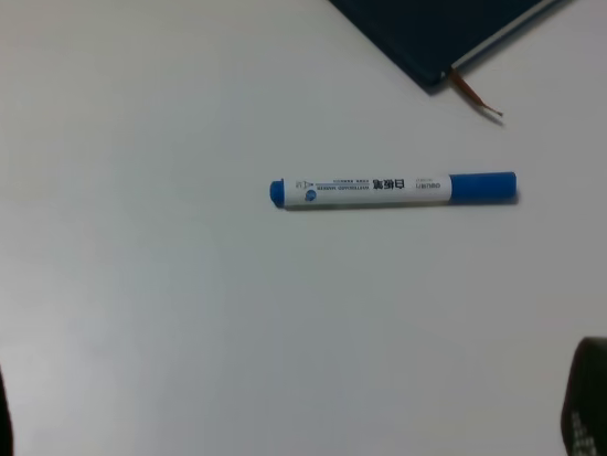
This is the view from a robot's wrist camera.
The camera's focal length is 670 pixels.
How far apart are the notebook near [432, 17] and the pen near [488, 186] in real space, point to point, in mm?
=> approx. 124 millimeters
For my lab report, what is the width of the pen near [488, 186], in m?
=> approx. 0.016 meters
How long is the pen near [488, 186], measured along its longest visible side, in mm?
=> approx. 142 millimeters
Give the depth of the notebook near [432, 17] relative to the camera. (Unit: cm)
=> approx. 43.7 centimeters
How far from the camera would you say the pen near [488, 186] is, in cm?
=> approx. 39.0 centimeters
